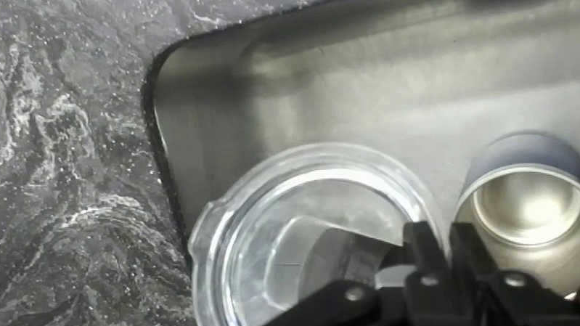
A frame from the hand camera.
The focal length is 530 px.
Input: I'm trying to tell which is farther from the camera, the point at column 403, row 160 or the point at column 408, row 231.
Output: the point at column 403, row 160
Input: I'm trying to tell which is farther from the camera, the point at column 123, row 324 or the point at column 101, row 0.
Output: the point at column 123, row 324
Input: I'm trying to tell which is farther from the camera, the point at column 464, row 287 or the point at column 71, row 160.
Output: the point at column 71, row 160
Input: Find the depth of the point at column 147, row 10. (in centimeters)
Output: approximately 31.7 cm
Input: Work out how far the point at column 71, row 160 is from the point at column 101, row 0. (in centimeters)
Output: approximately 10.9 cm
